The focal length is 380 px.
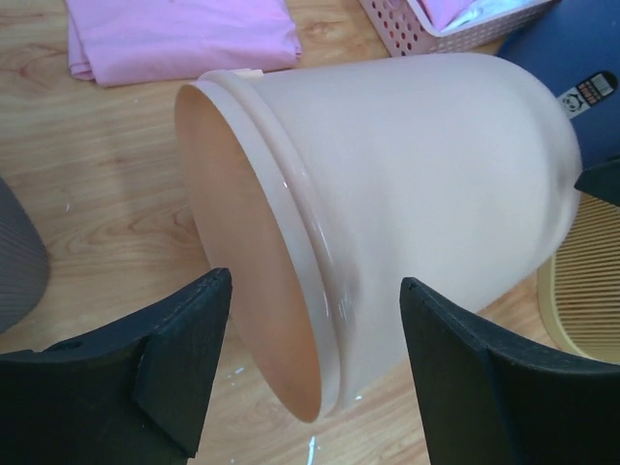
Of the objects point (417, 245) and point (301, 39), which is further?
point (301, 39)

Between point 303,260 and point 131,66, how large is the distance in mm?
328

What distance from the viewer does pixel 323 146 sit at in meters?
0.16

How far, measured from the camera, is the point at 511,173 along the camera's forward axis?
204 millimetres

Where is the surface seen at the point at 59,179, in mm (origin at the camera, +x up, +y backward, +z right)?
(52, -346, -237)

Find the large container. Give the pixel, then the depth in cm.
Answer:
(417, 174), 17.6 cm

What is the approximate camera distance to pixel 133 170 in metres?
0.37

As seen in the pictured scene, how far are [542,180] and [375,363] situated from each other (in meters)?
0.14

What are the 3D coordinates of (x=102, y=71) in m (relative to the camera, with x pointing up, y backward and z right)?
(0.156, -0.354, -0.203)

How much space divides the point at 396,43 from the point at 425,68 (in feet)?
0.95

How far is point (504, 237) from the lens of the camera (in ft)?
0.68

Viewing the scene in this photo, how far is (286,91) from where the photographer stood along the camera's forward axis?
0.17 m

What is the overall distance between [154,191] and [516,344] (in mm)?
357

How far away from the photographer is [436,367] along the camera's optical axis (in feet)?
0.34

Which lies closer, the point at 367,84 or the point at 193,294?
the point at 193,294

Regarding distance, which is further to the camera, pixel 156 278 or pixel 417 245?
pixel 156 278

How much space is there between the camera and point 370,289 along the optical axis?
16.1cm

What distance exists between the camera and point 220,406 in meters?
0.35
